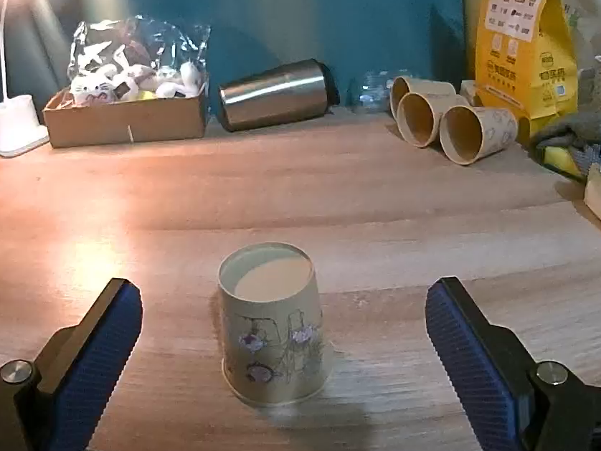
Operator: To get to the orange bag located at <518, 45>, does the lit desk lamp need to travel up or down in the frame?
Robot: Up
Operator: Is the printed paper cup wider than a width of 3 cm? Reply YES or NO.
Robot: YES
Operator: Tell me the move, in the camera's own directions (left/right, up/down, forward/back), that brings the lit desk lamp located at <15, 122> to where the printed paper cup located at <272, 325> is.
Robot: Right: 44.0 cm; down: 15.0 cm; back: 41.1 cm
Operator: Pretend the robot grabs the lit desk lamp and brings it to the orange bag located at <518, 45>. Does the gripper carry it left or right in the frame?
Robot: Right
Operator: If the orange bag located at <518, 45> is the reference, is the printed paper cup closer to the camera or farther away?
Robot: Closer
